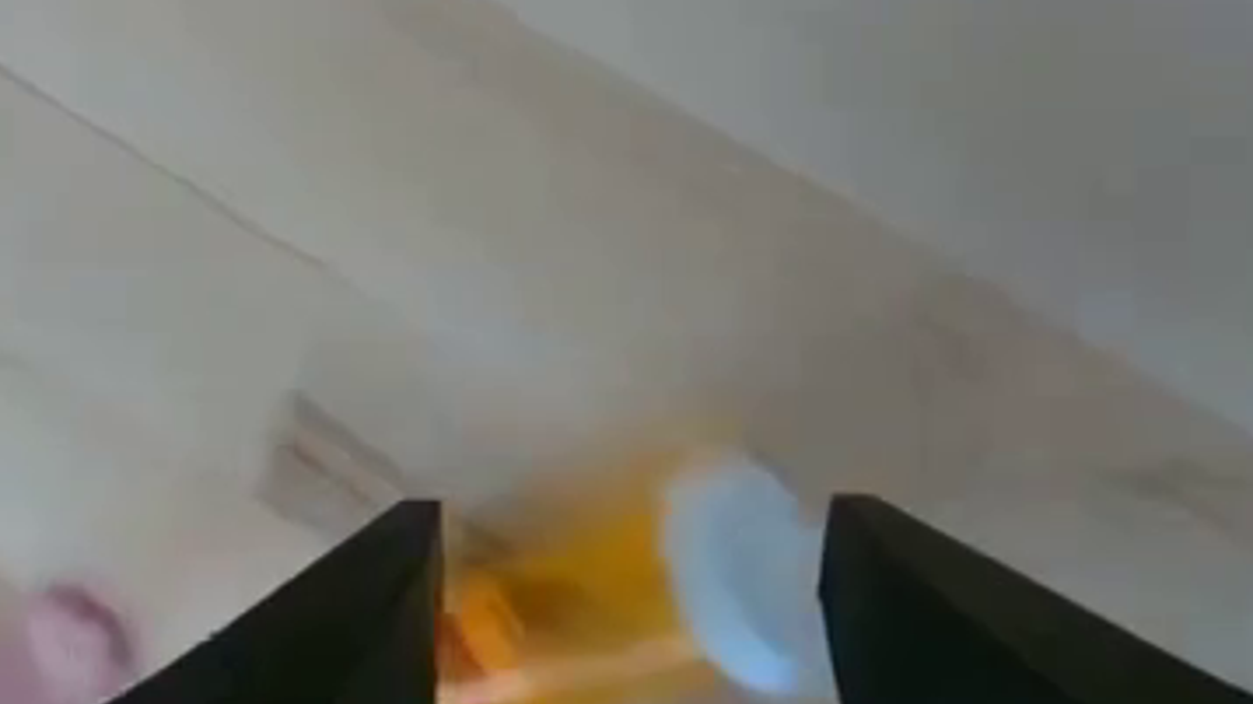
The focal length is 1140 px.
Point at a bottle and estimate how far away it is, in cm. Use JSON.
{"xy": [645, 604], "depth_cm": 15.3}
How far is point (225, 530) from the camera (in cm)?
18.2
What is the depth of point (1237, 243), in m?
0.111
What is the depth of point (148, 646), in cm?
20.2
